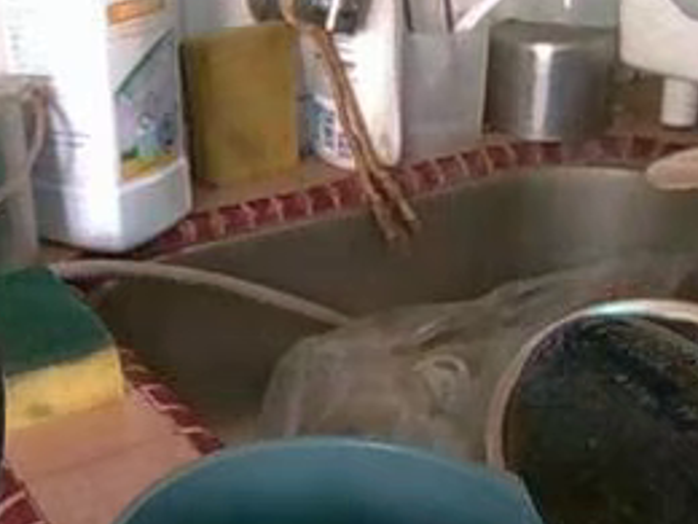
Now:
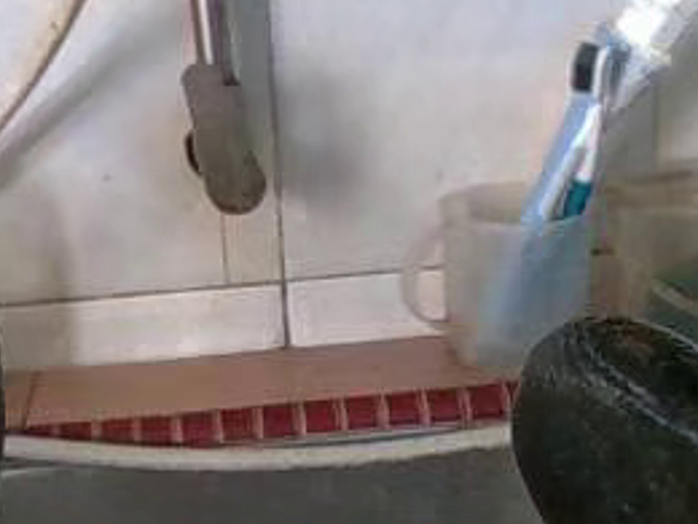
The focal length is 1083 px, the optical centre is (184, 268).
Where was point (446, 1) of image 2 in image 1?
out of view
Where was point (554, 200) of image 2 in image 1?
out of view
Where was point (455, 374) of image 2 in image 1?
out of view
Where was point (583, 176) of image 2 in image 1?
out of view
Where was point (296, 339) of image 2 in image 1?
out of view
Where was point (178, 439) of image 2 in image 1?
out of view
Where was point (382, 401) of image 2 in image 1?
out of view
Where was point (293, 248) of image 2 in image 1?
out of view
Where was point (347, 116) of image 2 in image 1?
out of view
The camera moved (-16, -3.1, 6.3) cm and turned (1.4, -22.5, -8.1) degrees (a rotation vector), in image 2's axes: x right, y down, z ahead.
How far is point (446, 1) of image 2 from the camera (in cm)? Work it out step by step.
In image 1: out of view, so can't triangulate
Estimated depth ≈ 51.8 cm
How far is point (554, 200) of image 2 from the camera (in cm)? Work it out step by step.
In image 1: out of view, so can't triangulate
Estimated depth ≈ 48.1 cm
